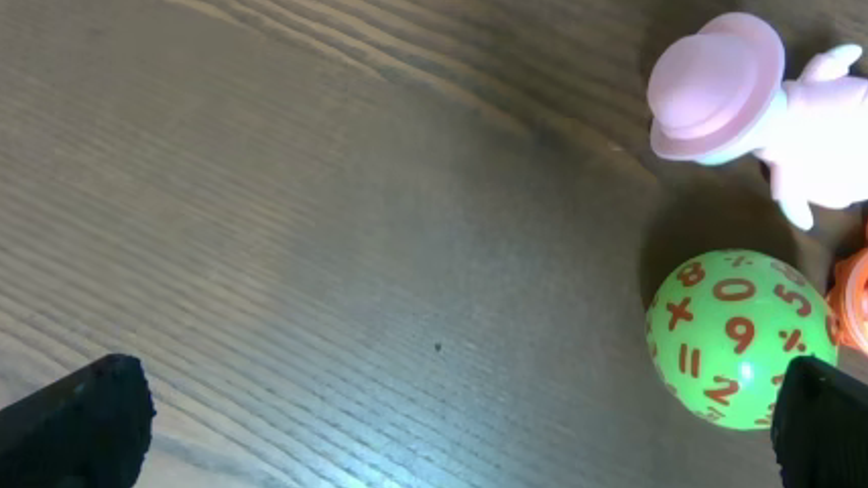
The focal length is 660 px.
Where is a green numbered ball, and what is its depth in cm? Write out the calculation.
Pixel: (736, 312)
Edge pixels: (673, 393), (800, 273)
Span in the image = √((800 − 673)² + (393 − 273)²) = 175 px
Actual span ≈ 6.3 cm
Distance = focal length × actual span ÷ span in the image = 660 × 6.3 ÷ 175 = 23.8 cm
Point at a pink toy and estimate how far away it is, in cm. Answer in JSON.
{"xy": [832, 131], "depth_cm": 25.8}
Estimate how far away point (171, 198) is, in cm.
31.3
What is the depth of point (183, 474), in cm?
28.8
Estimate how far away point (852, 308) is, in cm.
26.2
